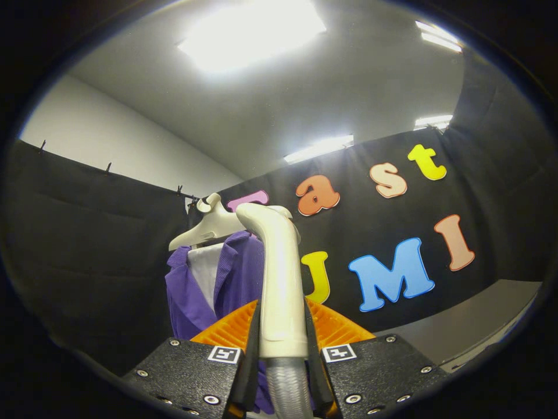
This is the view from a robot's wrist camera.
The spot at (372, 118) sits 2.22 m from the camera.
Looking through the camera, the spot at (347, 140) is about 2.57 m away.
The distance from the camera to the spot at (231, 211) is 1.14 m.
